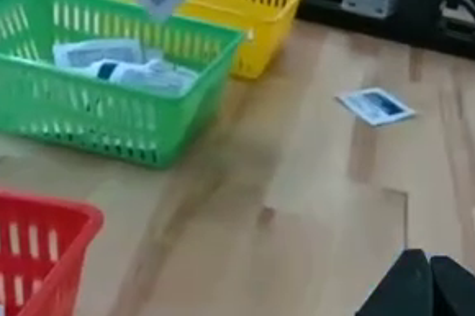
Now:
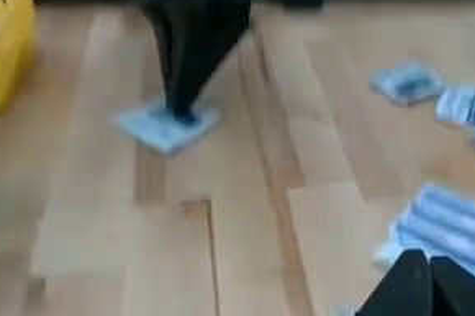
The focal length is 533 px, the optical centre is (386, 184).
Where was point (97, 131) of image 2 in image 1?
[322, 118]
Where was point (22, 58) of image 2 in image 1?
[276, 49]
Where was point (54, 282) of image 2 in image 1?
[280, 215]
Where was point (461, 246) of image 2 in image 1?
out of view
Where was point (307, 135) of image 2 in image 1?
out of view
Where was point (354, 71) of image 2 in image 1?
out of view
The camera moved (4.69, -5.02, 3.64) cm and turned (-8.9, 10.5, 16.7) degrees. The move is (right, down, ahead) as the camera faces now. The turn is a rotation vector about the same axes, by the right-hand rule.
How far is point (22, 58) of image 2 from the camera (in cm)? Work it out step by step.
In image 1: (276, 49)
Lens distortion: too large to triangulate
Depth ≈ 37.9 cm
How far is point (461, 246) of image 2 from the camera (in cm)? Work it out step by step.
In image 1: out of view, so can't triangulate
Depth ≈ 30.0 cm
